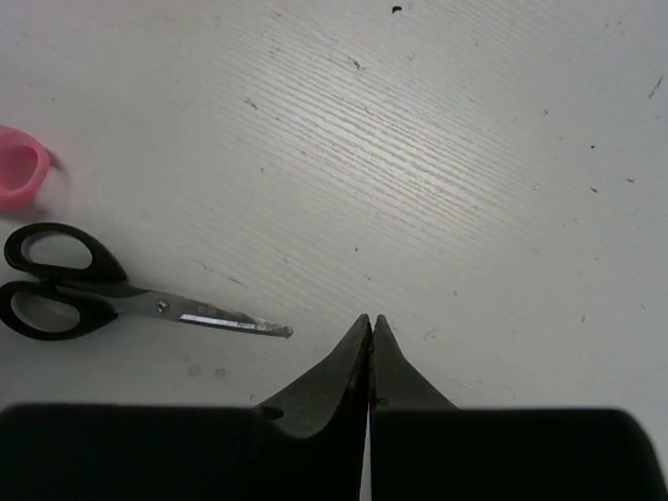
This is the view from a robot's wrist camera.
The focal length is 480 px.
Figure out the distance from the fingertips to the pink tube. Roughly is fine.
The pink tube is located 21 cm from the end effector's fingertips.
Looking at this frame, how far are the fingertips from the scissors at (x=96, y=290)? Roughly is fine.
The gap from the gripper tips to the scissors at (x=96, y=290) is around 19 cm.
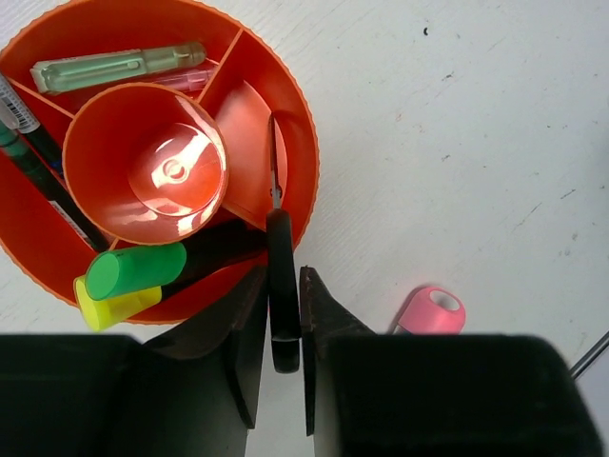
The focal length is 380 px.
Figure out the distance from the fingertips to the yellow marker at (x=100, y=313). Roughly is fine.
The yellow marker at (x=100, y=313) is located 8 cm from the end effector's fingertips.
Looking at this frame, how far are the fingertips from the green marker at (x=121, y=271)? Roughly is fine.
The gap from the gripper tips to the green marker at (x=121, y=271) is around 6 cm.
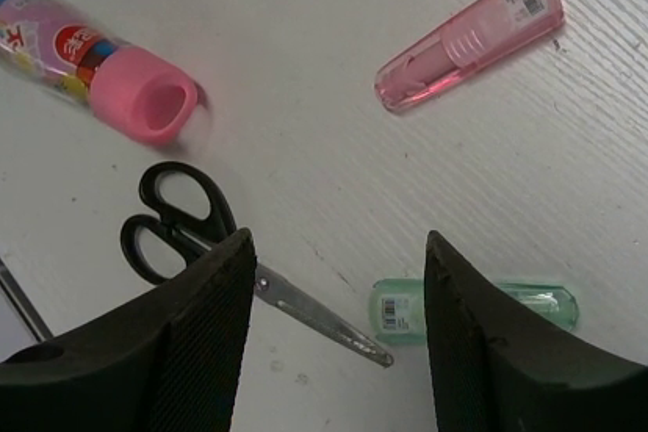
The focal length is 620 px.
Figure out the distance from the fingertips to the pale green tube. Roughly is fine.
The pale green tube is located 12 cm from the end effector's fingertips.
Looking at this frame, how far are the fingertips from the scissors? Roughly is fine.
The gap from the gripper tips to the scissors is around 18 cm.
